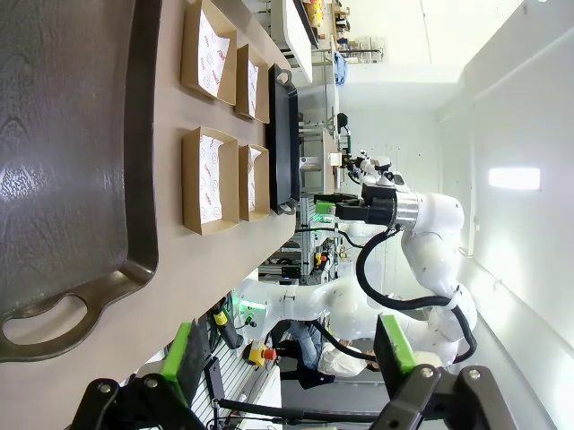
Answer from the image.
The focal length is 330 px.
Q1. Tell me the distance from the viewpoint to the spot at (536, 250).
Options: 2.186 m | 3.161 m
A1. 2.186 m

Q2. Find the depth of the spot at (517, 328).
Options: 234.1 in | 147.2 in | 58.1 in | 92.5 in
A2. 92.5 in

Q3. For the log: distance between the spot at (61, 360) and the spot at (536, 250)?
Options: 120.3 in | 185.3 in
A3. 120.3 in

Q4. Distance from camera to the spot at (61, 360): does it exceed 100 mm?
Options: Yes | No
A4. Yes

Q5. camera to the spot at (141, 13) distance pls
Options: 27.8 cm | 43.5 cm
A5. 27.8 cm

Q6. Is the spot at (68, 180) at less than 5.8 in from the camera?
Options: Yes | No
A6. No

